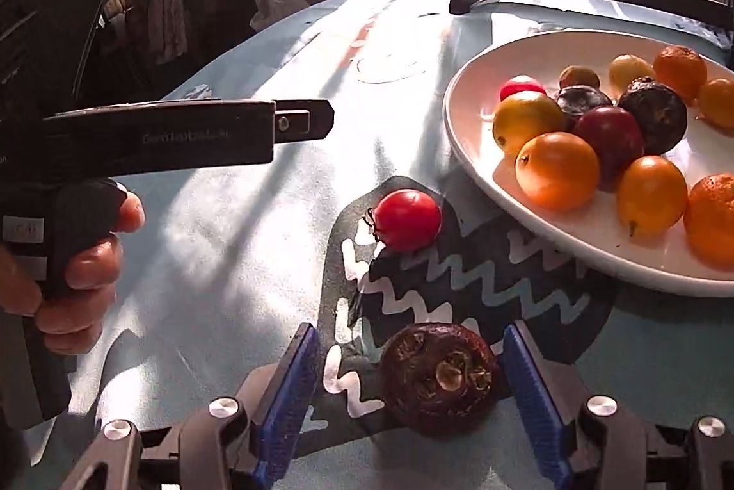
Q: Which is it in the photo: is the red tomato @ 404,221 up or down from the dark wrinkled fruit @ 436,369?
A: up
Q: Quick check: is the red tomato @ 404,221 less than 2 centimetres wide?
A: no
